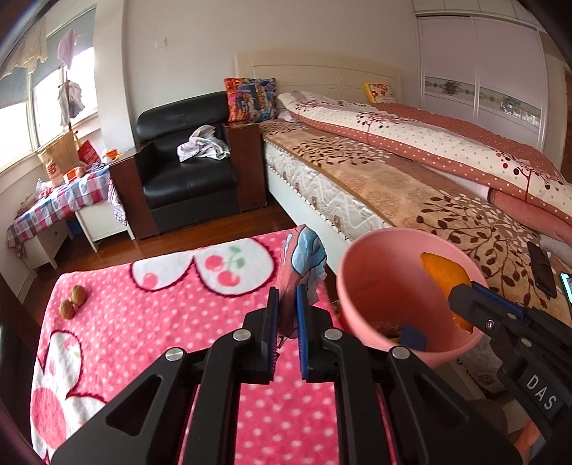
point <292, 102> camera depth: 50.6 in
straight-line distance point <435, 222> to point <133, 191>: 53.6 in
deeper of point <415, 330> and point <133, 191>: Point <133, 191>
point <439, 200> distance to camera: 16.5 in
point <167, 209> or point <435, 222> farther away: Point <167, 209>
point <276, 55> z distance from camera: 53.5 in
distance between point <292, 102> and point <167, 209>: 41.8 in
